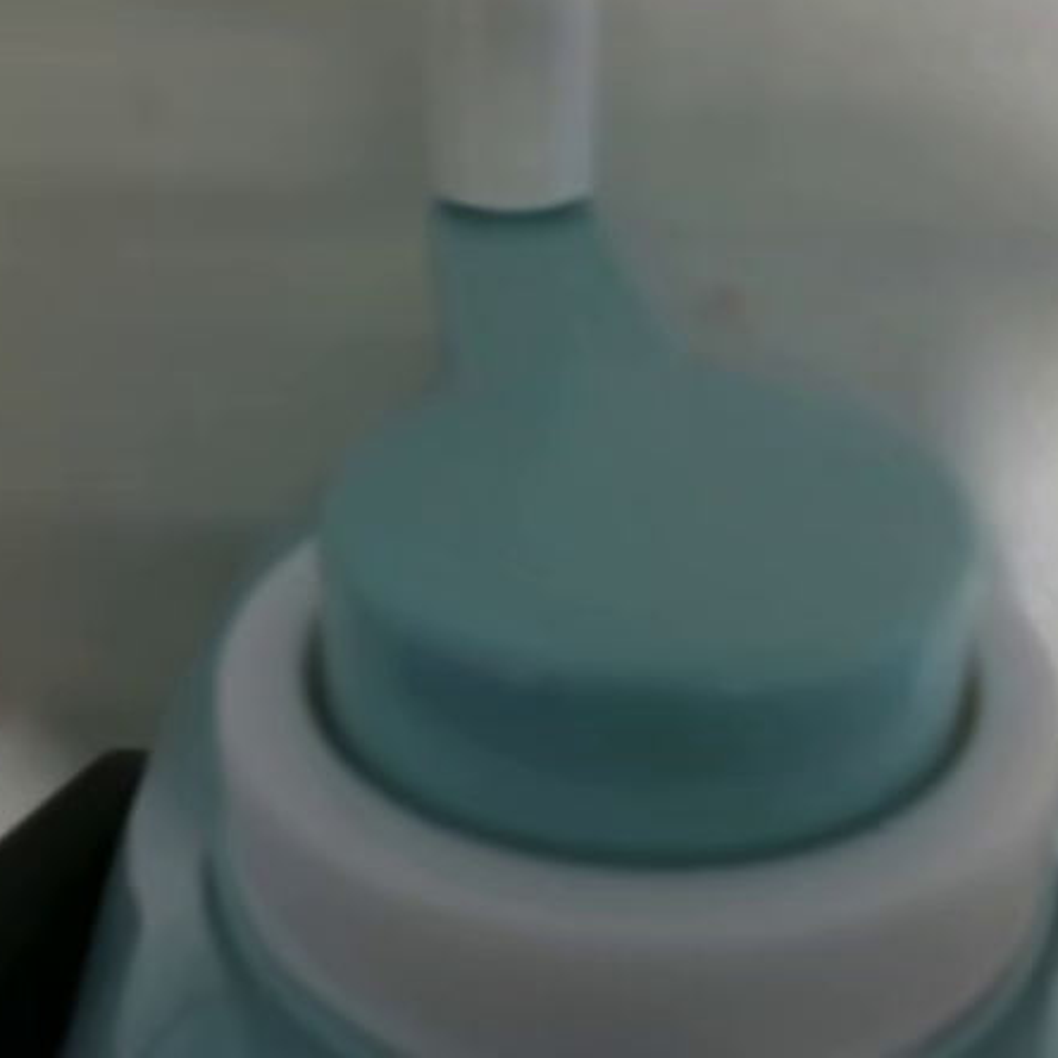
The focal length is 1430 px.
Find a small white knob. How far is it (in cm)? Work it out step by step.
Pixel: (515, 58)
Opposite edges: (430, 61), (597, 64)
Apparent size = √((597 - 430)² + (64 - 61)²) = 167 px
Actual size ≈ 1.2 cm
Depth = focal length · actual size / apparent size = 1430 · 1.2 / 167 = 10.3 cm
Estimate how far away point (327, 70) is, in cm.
10.6
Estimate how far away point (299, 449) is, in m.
0.12
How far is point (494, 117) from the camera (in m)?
0.11
